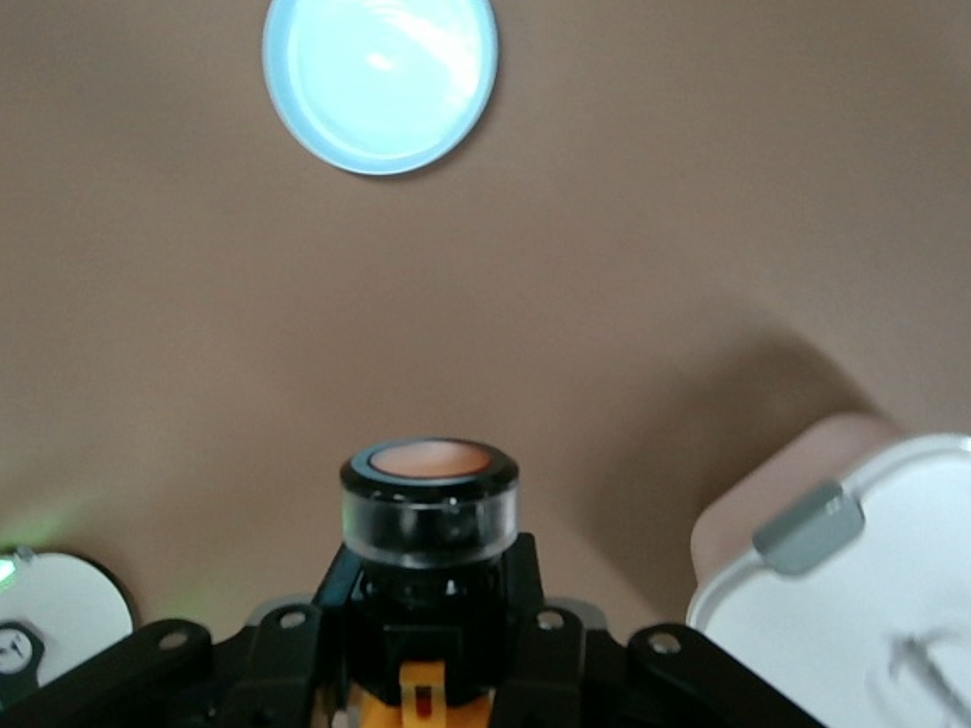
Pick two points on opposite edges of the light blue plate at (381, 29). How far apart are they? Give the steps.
Actual size ≈ 18.8 cm
Edge pixels: (263, 51), (496, 51)
Size in the image = 496 − 263 = 233 px
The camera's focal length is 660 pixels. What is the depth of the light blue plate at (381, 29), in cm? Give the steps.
Distance from the camera = focal length × actual size / size in the image = 660 × 18.8 / 233 = 53.3 cm
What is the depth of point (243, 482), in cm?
62.4
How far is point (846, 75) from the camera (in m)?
0.49
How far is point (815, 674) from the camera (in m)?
0.42
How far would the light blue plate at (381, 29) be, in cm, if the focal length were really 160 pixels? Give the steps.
Distance from the camera = focal length × actual size / size in the image = 160 × 18.8 / 233 = 12.9 cm
